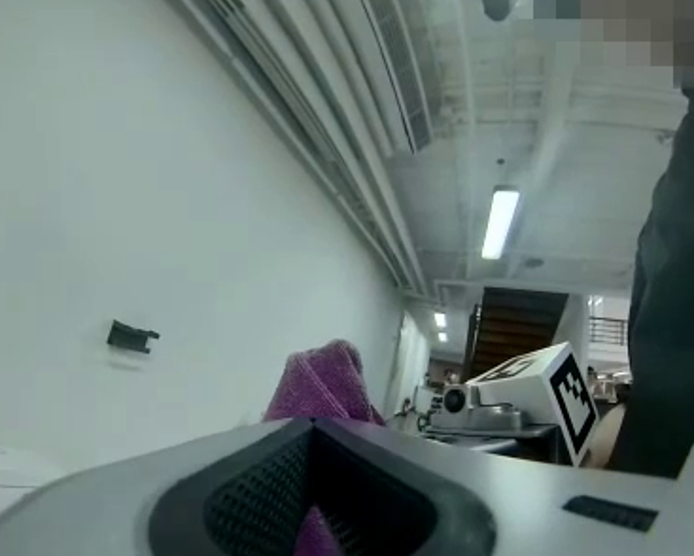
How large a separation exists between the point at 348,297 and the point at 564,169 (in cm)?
215.3

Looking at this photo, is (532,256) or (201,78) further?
(532,256)

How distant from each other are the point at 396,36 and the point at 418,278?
2972mm

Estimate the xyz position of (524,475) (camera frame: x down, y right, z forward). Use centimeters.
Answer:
(5.5, 5.2, 6.6)

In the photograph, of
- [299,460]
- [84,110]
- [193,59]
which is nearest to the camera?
[299,460]

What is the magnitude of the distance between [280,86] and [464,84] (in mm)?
1107

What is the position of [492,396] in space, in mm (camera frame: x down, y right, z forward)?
(82, 104, 186)

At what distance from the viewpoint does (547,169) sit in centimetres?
189.0

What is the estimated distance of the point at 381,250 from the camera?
3.15m

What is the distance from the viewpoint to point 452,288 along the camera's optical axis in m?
4.20

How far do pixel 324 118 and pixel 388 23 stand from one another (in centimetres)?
62.5

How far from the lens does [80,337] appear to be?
0.74 m

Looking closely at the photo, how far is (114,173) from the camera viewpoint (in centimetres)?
82.7

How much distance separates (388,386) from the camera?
450.6cm

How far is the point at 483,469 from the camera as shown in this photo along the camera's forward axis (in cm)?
7.2

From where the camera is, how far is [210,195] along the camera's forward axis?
1.27 metres

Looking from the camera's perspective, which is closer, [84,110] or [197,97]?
[84,110]
